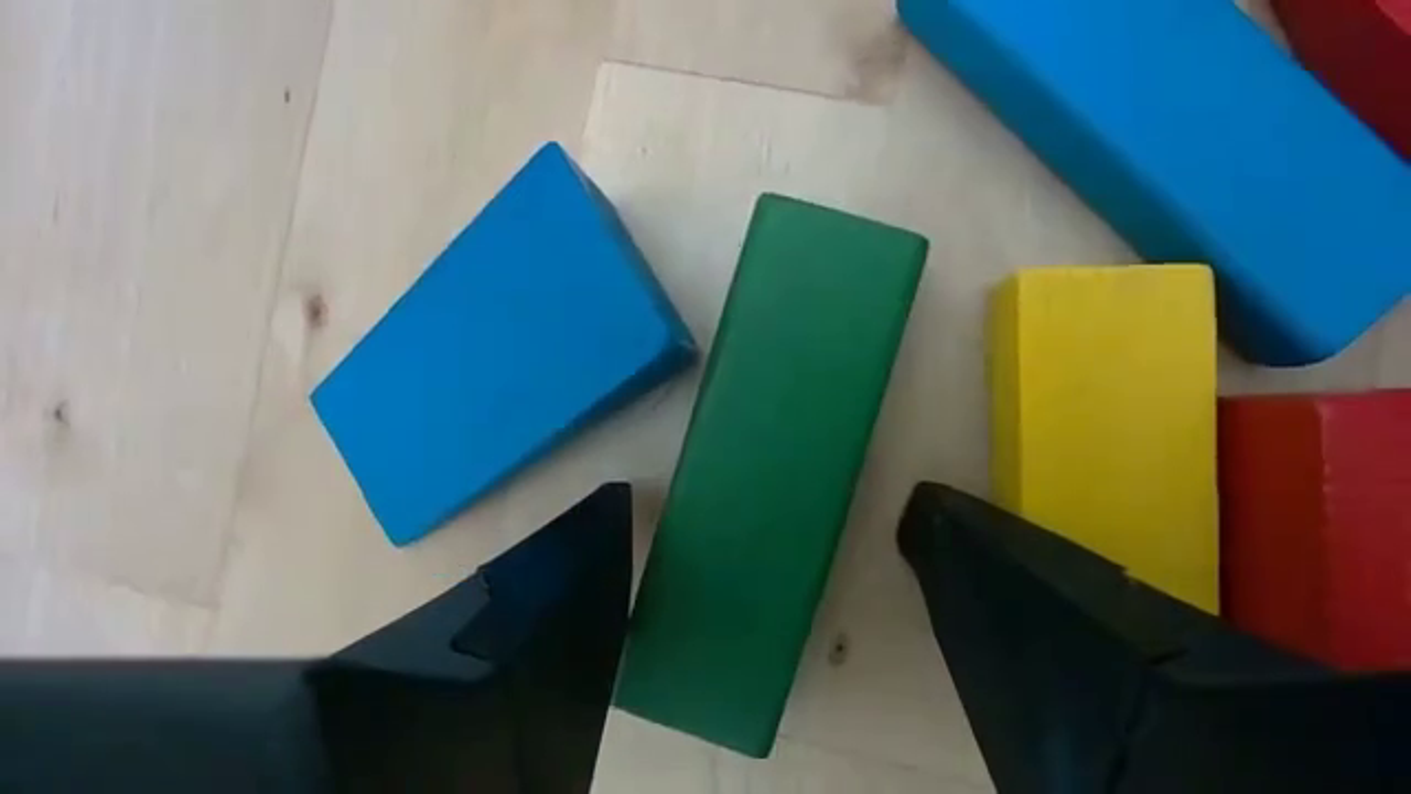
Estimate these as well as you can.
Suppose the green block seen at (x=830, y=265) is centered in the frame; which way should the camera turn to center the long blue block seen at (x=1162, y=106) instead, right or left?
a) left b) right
b) right

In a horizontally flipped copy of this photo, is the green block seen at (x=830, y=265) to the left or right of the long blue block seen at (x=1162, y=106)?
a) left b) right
b) right

